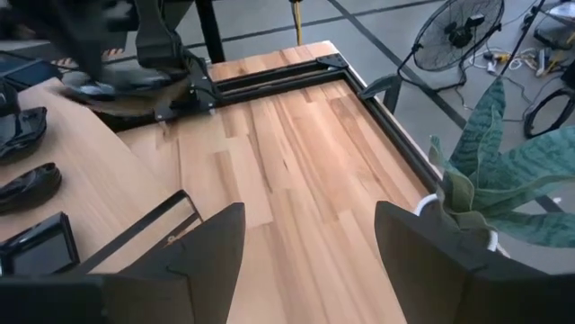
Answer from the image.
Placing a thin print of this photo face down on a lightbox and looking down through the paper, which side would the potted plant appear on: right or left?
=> left
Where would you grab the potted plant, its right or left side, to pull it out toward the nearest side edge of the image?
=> right
